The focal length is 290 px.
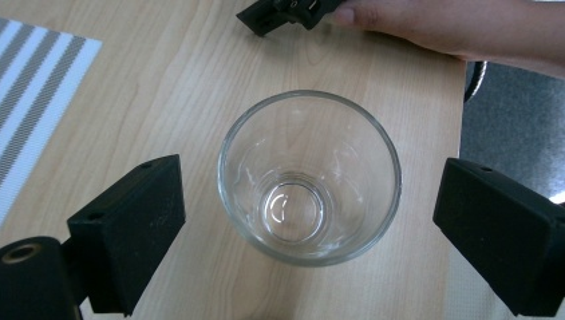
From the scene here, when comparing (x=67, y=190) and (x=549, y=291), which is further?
(x=67, y=190)

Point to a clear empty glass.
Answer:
(309, 177)

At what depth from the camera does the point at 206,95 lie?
0.23 metres

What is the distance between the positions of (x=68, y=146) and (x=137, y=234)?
0.613 feet

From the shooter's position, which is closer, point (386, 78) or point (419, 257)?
point (419, 257)

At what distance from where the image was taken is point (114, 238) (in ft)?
0.21

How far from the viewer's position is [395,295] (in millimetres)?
189

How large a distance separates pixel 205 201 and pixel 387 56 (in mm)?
189

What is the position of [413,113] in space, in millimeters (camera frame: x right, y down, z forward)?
(104, -37, 230)

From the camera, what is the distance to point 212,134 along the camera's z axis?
0.716ft

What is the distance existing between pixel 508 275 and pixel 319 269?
0.13 metres

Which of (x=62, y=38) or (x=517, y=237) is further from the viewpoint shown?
(x=62, y=38)

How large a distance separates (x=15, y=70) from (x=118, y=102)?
0.291ft

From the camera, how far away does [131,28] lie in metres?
0.24

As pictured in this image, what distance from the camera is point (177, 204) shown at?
9.3cm

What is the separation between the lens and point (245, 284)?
188 millimetres

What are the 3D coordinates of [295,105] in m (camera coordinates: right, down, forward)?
(0.005, -0.022, 0.118)

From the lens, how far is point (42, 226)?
194mm
